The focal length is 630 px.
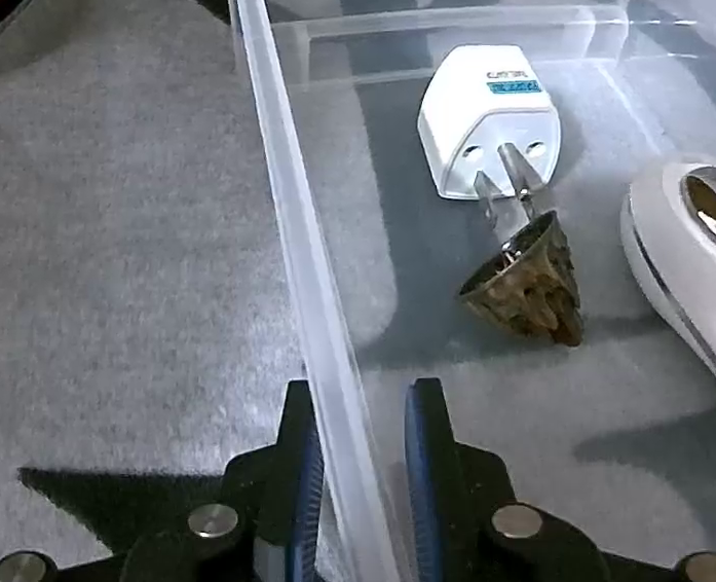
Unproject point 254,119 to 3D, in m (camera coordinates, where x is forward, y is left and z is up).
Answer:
(0.209, 0.036, 0.058)

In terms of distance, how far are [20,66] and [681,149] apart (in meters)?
0.26

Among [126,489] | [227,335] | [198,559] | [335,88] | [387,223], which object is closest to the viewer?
[198,559]

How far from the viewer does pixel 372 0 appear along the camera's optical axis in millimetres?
202

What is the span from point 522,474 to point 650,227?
0.07 meters

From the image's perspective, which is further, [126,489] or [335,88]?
[335,88]

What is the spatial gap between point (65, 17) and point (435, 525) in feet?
0.78

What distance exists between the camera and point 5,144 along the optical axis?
0.20 m

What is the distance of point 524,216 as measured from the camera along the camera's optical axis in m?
0.18

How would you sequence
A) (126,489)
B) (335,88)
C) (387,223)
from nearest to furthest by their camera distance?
(126,489) → (387,223) → (335,88)

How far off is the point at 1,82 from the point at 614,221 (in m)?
0.23

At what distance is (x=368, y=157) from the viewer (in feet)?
0.66

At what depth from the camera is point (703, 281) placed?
0.473 ft

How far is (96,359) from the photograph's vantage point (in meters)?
0.16

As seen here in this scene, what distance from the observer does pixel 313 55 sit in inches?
8.40

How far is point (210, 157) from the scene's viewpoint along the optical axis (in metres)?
0.20

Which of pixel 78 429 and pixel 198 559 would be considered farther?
pixel 78 429

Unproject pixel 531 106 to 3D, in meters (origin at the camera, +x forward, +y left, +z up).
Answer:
(0.160, -0.047, 0.049)

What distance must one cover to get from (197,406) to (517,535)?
0.333 feet

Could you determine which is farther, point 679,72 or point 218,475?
point 679,72

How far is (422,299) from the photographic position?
0.18 meters

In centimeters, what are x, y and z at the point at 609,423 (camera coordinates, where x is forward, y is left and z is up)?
(15.8, -6.7, -3.6)

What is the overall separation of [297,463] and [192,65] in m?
0.18
